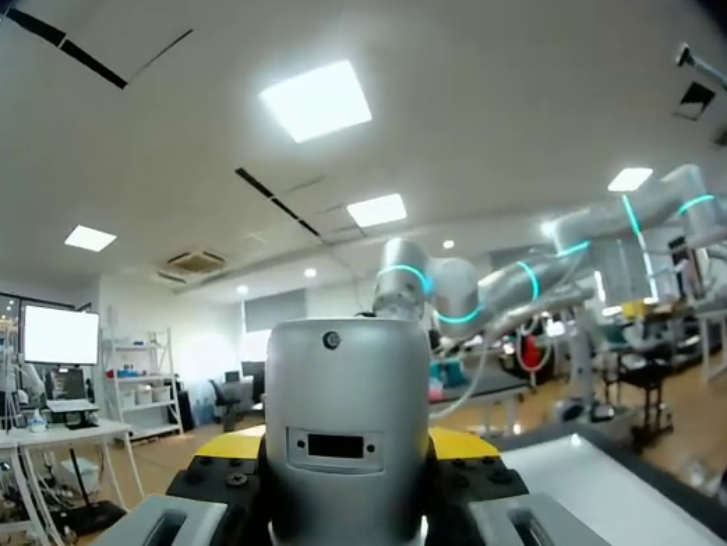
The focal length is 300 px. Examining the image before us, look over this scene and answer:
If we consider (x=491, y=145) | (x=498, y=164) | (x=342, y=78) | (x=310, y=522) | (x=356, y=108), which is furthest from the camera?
(x=498, y=164)

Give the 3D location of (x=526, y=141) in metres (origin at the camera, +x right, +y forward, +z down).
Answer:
(1.561, 2.335, -1.298)

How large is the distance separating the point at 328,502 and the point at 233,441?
0.129 feet

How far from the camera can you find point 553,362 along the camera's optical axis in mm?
4250

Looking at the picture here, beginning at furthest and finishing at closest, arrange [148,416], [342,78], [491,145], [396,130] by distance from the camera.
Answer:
1. [148,416]
2. [491,145]
3. [396,130]
4. [342,78]

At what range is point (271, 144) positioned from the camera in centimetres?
207.1

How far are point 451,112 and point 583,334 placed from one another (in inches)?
77.00

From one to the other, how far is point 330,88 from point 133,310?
4481 millimetres

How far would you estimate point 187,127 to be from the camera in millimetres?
1622

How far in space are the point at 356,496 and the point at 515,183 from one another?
372.9 centimetres

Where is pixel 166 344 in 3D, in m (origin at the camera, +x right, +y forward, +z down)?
(-3.302, 4.065, 1.119)

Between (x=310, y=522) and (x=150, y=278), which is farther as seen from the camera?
(x=150, y=278)

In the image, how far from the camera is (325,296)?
5502mm

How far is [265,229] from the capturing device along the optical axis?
11.373ft

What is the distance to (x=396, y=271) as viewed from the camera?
21.86 inches

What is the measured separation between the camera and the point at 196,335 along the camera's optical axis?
4.862 metres

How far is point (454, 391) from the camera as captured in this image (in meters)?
1.529

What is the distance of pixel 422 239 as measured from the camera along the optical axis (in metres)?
4.334

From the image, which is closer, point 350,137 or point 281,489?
point 281,489

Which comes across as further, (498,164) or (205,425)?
(205,425)

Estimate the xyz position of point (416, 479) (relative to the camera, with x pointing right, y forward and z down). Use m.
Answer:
(0.016, 0.069, 0.059)

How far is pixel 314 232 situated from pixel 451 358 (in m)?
2.578

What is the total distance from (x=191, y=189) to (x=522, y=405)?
4.501m
